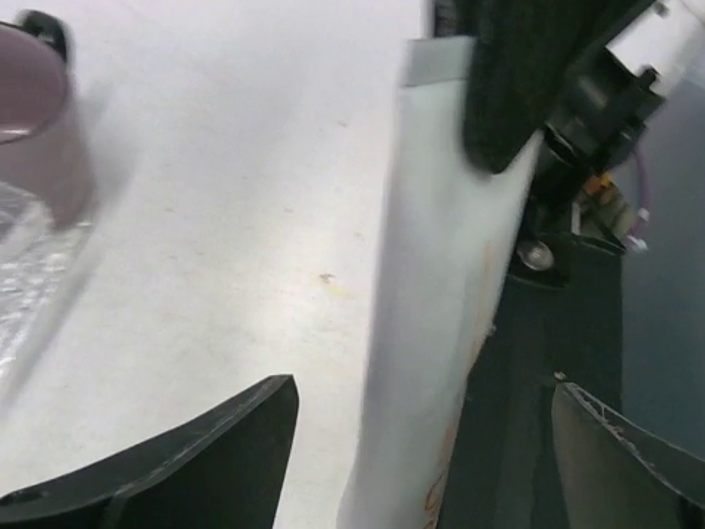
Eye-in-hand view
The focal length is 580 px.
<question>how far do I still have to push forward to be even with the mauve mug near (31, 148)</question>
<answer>17.2 cm</answer>
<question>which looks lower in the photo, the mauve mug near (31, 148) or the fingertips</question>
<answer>the fingertips</answer>
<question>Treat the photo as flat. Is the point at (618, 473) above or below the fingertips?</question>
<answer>below</answer>
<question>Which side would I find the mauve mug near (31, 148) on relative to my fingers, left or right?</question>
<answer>left</answer>
